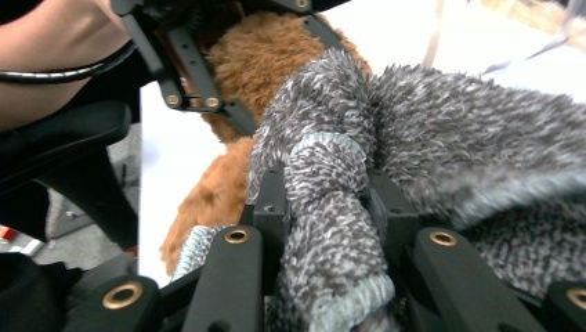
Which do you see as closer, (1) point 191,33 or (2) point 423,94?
(2) point 423,94

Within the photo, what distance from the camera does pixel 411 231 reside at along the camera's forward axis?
0.074 meters

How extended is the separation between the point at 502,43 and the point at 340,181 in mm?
391

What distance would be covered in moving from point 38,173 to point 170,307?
450 millimetres

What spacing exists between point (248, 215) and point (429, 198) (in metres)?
0.058

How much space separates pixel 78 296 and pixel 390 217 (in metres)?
0.421

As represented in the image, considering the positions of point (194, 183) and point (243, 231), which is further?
point (194, 183)

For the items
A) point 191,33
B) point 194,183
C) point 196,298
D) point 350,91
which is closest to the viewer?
point 196,298

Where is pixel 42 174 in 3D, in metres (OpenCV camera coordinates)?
(-0.333, 0.012, 0.396)

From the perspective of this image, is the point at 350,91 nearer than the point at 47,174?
Yes

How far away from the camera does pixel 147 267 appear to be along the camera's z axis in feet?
0.906

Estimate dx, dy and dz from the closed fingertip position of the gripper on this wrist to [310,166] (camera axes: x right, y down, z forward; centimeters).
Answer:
(-0.4, -0.6, -2.5)

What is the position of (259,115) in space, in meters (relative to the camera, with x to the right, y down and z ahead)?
(-0.019, -0.029, 0.173)

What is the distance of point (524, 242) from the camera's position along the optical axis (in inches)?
3.37

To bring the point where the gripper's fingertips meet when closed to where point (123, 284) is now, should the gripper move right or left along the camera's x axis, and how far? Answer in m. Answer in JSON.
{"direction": "left", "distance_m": 0.041}

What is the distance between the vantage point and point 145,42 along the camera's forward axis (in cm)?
16.2

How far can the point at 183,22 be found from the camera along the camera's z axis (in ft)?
0.544

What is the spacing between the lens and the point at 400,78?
12.5 centimetres

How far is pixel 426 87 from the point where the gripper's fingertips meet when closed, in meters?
0.057

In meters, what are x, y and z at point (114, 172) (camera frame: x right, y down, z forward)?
(-0.286, 0.010, 0.478)

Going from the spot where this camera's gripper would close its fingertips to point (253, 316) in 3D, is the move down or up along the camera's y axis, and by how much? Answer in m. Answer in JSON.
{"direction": "down", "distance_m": 0.018}

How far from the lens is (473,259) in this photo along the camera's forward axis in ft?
0.200

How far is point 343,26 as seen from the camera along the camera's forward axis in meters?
0.468

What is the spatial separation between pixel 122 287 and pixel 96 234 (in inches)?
56.08

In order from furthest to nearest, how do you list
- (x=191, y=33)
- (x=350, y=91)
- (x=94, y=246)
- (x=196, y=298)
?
1. (x=94, y=246)
2. (x=191, y=33)
3. (x=350, y=91)
4. (x=196, y=298)

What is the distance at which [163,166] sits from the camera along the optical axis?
14.15 inches

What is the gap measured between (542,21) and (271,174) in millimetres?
453
